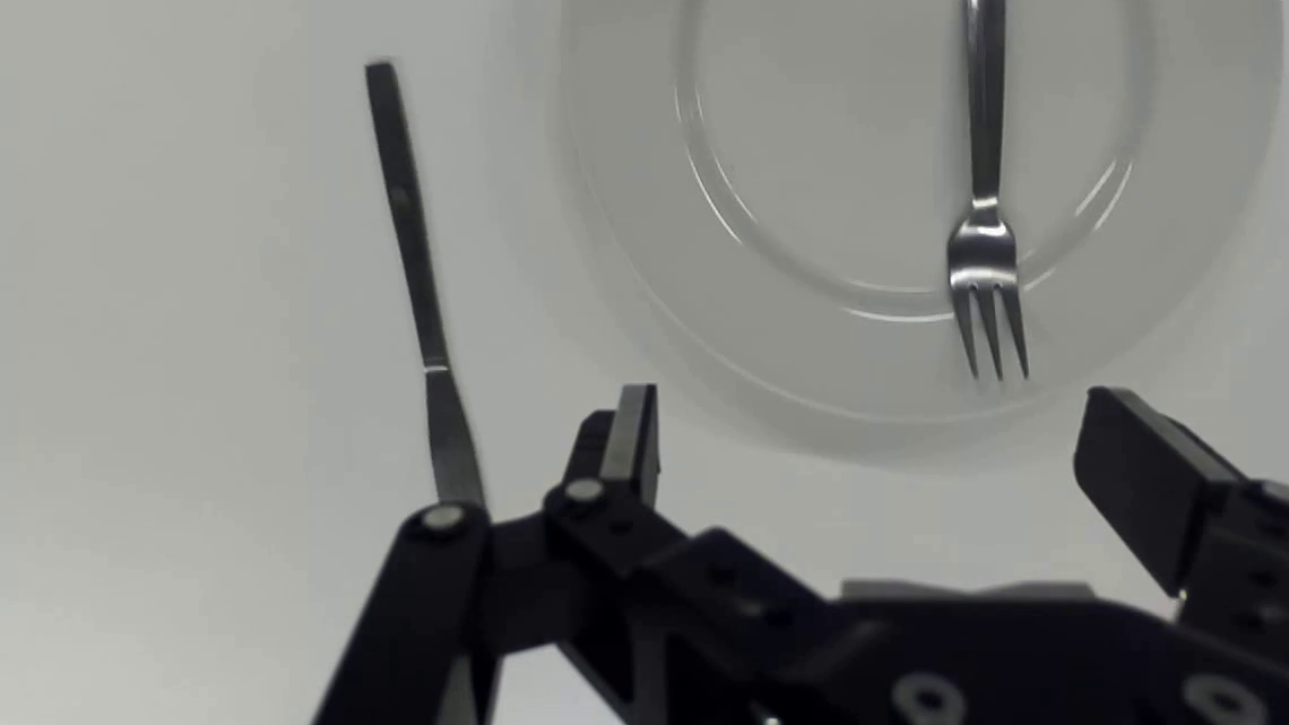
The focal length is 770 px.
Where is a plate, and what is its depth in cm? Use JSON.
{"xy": [761, 59], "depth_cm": 28.8}
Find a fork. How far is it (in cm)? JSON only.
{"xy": [982, 240], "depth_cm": 29.8}
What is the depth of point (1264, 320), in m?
0.314
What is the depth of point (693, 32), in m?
0.284
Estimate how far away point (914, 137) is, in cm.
29.5
